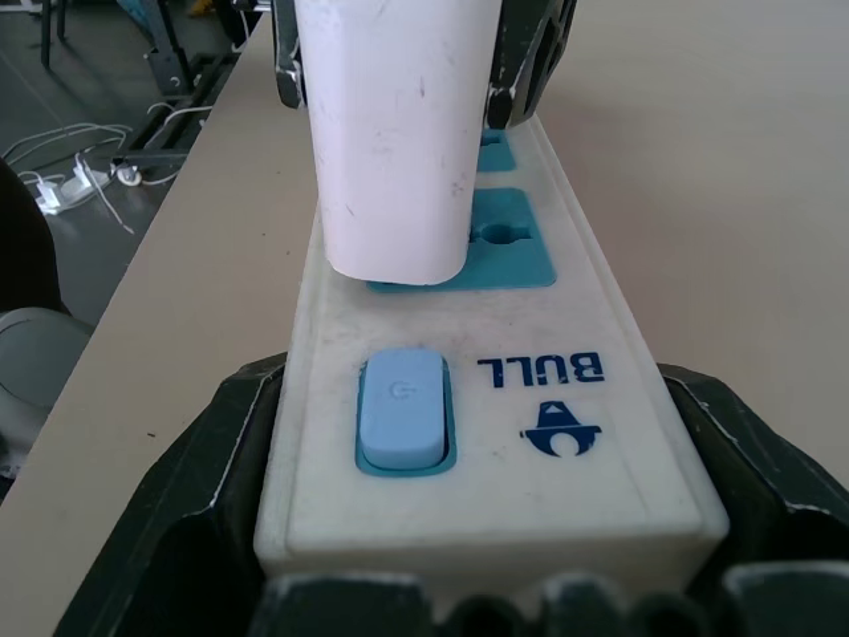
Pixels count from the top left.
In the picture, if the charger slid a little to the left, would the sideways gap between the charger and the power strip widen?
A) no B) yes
B
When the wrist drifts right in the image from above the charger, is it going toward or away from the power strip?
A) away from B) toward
B
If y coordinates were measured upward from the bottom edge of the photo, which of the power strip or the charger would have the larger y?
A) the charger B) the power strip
A
